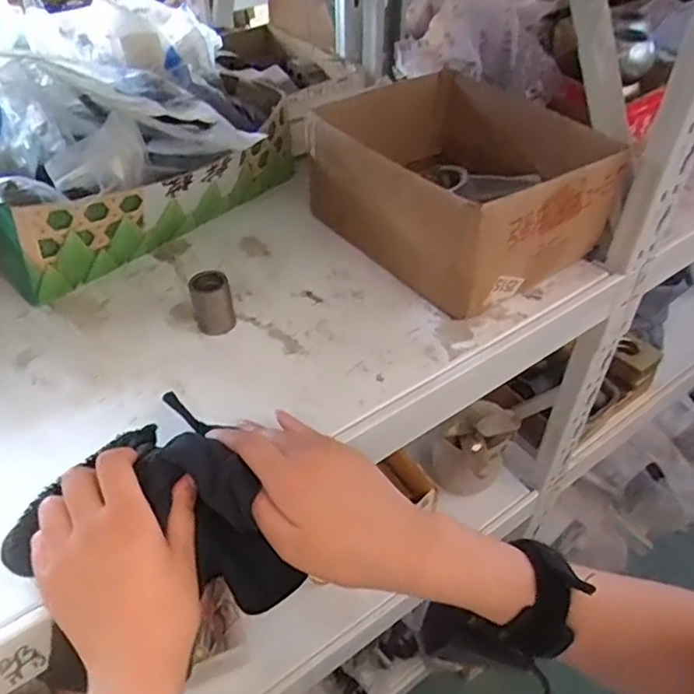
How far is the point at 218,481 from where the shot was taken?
36.5 centimetres

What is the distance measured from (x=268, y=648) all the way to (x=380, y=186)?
50.4cm

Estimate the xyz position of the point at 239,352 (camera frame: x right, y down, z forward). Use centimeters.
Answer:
(-8.9, 0.4, 51.3)

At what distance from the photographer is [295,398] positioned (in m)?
0.474

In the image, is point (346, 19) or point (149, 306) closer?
point (149, 306)

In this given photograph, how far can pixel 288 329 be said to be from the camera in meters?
0.530

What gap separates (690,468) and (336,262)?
0.919m

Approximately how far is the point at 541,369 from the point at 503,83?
38.8 centimetres

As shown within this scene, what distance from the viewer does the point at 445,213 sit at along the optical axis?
46.8 centimetres

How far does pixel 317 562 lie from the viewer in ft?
1.116

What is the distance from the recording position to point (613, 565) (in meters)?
1.134

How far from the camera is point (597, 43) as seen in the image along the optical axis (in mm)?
494

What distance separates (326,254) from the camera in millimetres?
596

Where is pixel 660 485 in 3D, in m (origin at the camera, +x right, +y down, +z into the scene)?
(0.548, 0.241, 1.085)

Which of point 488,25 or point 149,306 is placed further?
point 488,25

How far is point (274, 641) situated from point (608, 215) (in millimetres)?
558

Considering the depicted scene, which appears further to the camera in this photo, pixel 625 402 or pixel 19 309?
pixel 625 402

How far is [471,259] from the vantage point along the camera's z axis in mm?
484

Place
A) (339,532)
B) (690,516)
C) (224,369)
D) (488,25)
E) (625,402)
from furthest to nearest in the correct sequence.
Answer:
(690,516)
(625,402)
(488,25)
(224,369)
(339,532)

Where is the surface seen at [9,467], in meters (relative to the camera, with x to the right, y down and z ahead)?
(-0.235, 0.084, 0.433)

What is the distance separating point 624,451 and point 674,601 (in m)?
0.840

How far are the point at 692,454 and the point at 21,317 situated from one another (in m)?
1.136

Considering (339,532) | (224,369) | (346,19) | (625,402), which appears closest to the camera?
(339,532)
